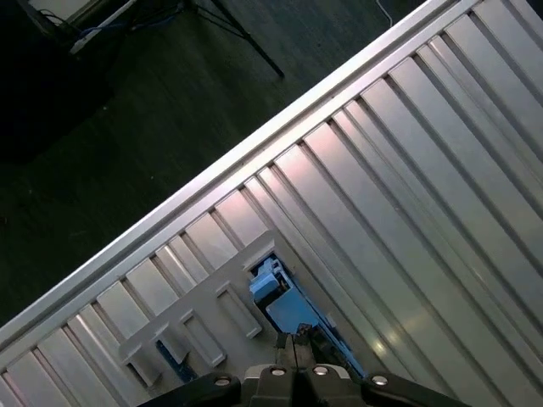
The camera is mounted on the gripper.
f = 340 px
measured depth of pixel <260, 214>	361 mm
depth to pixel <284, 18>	1219 mm
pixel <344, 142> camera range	364 mm
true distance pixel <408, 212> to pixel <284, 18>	1114 mm
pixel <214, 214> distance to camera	363 mm
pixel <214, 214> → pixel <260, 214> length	50 mm
